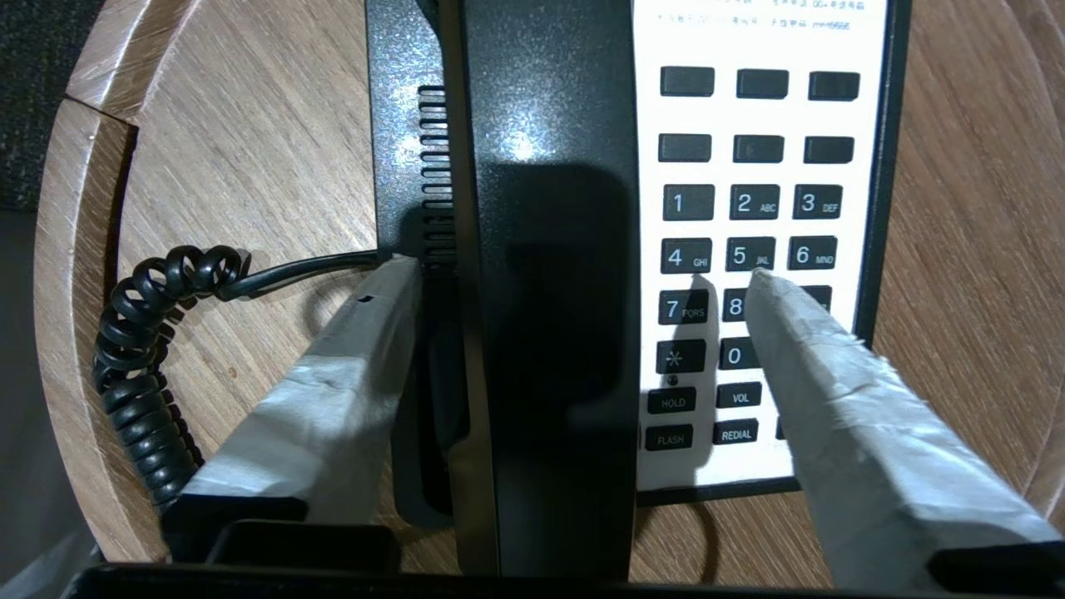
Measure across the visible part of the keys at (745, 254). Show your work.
True size ≈ 1.3 cm
Opposite edges: (726, 254), (774, 254)
Size in pixels = 774 - 726 = 48 px
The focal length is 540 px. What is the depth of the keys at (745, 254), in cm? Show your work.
Depth = focal length * true size / size in pixels = 540 * 1.3 / 48 = 14.6 cm
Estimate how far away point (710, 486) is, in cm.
16.4
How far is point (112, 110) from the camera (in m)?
0.165
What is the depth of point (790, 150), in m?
0.138
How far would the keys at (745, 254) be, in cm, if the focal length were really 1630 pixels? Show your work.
Depth = focal length * true size / size in pixels = 1630 * 1.3 / 48 = 44.1 cm
